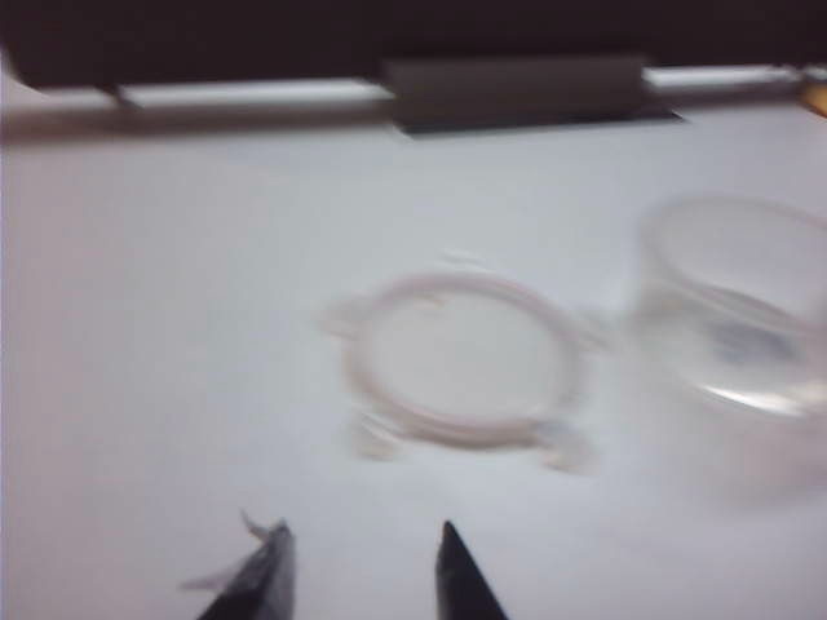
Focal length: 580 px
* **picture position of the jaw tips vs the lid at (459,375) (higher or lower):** lower
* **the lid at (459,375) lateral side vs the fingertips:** right
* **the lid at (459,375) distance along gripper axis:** 9.5 inches
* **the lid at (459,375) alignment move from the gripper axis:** 1.1 inches to the right, 5.4 inches down
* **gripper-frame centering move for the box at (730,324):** 9.0 inches to the right, 5.4 inches down
